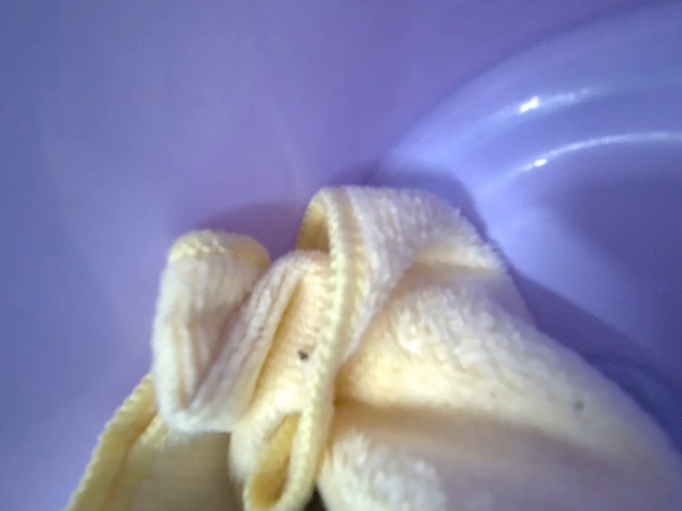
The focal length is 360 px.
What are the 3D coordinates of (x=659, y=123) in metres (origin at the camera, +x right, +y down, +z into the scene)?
(0.059, -0.023, 0.066)

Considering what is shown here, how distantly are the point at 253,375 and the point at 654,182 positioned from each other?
0.09m

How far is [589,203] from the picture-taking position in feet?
0.24

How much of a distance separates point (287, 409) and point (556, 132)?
0.241 feet

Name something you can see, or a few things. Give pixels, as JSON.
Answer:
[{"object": "pale yellow cloth", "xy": [408, 373]}]

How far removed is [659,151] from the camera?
68 millimetres

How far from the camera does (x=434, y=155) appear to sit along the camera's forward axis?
78 mm

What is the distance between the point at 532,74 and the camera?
0.220 ft

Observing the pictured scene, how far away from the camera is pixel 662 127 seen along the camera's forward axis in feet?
0.22

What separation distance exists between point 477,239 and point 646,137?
35 mm

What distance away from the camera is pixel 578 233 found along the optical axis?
7.8 centimetres

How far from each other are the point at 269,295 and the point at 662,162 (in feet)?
0.26

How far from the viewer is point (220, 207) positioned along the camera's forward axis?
6.6 centimetres

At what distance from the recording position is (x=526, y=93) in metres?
0.07

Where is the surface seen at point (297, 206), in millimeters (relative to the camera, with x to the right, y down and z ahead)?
(-9, -10, 75)
